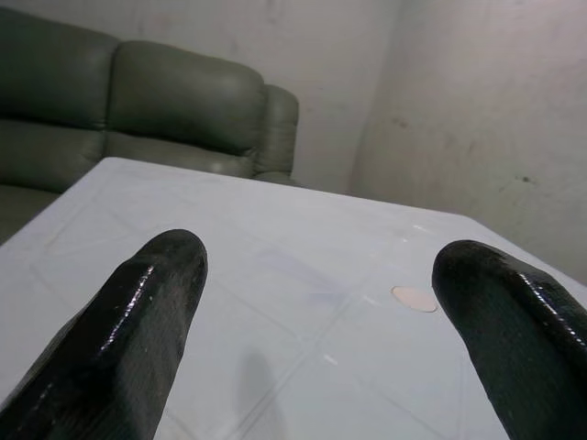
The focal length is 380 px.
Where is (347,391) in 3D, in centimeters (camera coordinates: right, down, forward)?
(3.3, 12.0, 25.1)

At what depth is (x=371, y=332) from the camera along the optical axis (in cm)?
32.7

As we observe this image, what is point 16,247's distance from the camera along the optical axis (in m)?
0.317

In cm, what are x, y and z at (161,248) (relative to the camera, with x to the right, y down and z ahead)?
(-3.2, 0.7, 8.6)

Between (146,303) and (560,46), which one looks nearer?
(146,303)

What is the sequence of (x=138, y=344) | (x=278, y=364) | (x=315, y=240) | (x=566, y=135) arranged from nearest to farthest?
(x=138, y=344), (x=278, y=364), (x=315, y=240), (x=566, y=135)

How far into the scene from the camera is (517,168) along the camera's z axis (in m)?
0.937

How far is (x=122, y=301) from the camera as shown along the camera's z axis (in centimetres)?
6.5

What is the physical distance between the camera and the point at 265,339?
0.282m

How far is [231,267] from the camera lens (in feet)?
1.247

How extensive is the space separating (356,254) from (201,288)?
412 millimetres

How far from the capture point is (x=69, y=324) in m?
0.064

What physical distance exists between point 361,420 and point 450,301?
17.2 cm

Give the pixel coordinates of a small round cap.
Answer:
(415, 297)

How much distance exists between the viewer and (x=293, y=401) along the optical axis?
9.09 inches

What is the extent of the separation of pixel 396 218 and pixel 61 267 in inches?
22.67

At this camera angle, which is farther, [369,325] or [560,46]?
[560,46]

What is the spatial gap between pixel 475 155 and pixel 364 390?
0.989m
